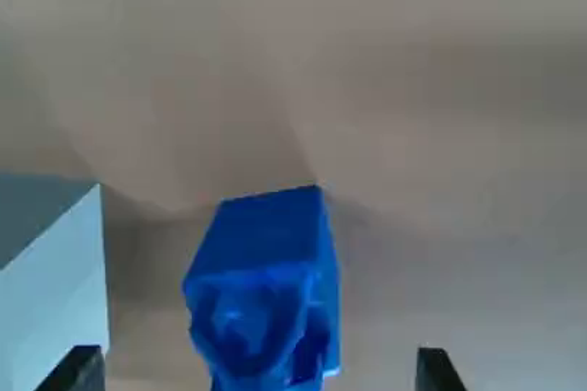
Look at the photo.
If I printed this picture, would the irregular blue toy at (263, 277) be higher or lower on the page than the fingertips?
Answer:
higher
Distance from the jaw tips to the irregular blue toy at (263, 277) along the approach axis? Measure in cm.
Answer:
2.7
